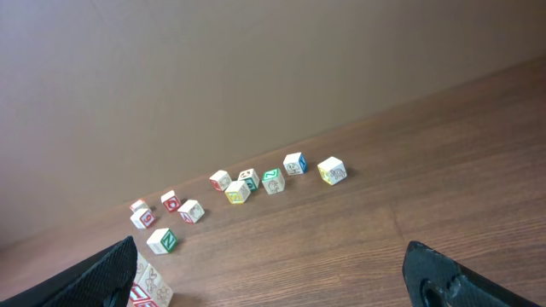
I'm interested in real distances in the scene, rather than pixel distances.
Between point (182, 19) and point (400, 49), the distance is 42.5 centimetres.
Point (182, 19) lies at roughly 52.9 centimetres from the camera.
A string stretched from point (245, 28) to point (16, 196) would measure 76.7 centimetres.
